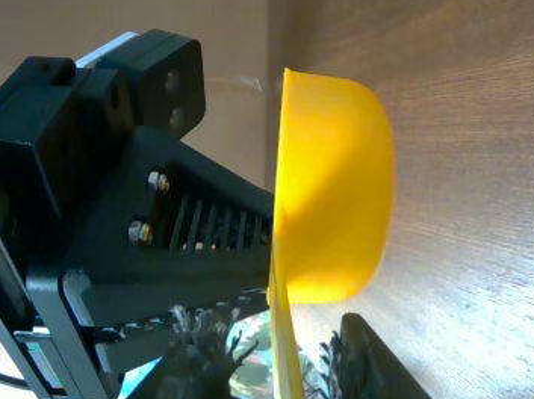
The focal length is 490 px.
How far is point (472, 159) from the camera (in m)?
0.317
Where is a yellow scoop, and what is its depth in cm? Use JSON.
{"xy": [338, 160], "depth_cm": 11.6}
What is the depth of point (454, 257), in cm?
33.5
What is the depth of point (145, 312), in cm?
13.2
